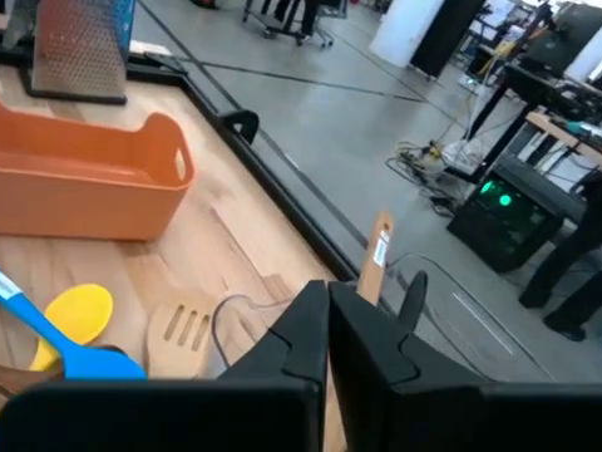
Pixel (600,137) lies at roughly 97 in from the camera.
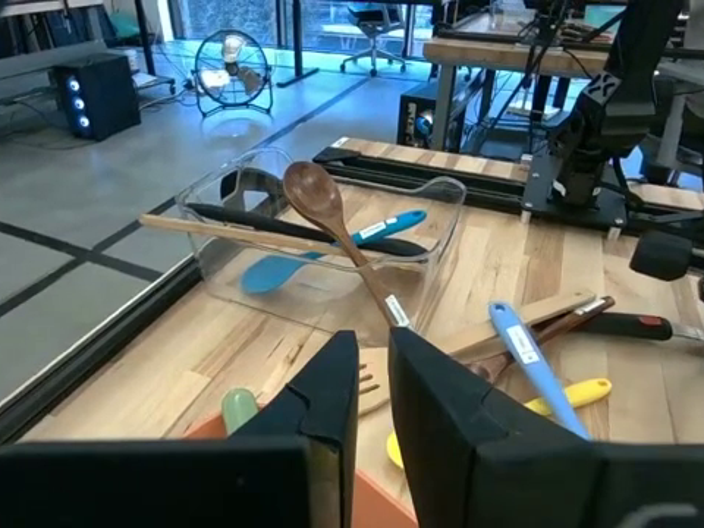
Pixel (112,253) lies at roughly 82 in from the camera.
